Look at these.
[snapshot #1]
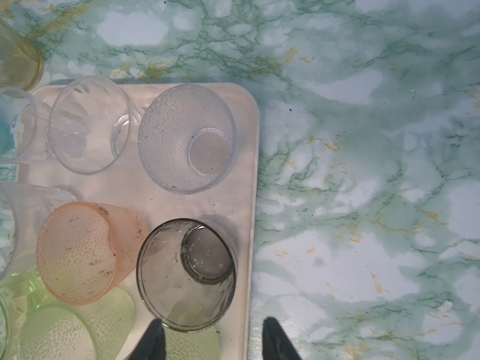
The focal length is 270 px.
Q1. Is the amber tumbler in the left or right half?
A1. left

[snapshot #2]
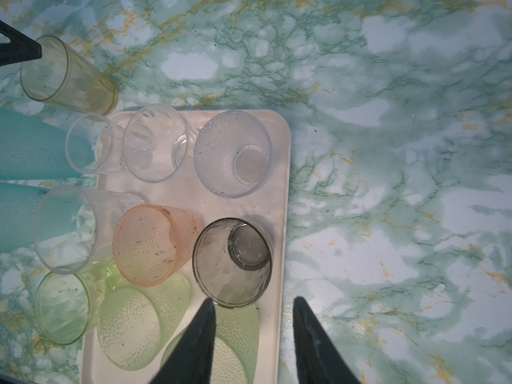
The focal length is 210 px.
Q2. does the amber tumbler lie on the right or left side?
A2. left

